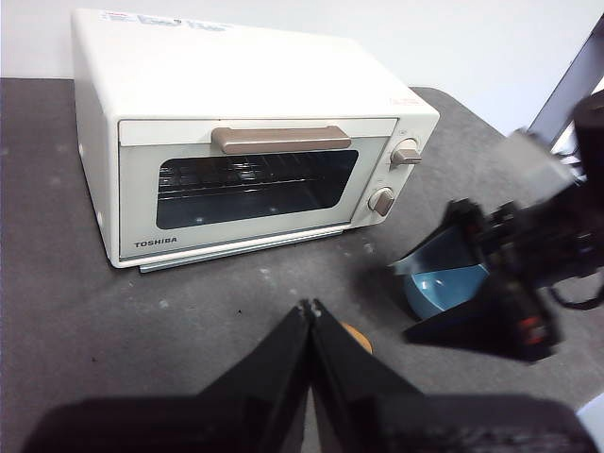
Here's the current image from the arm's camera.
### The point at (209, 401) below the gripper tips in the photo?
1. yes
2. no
1

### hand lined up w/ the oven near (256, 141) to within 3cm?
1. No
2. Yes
1

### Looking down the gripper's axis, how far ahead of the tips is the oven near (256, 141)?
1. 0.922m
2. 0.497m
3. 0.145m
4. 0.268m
4

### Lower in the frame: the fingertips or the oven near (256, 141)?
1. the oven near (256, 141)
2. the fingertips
2

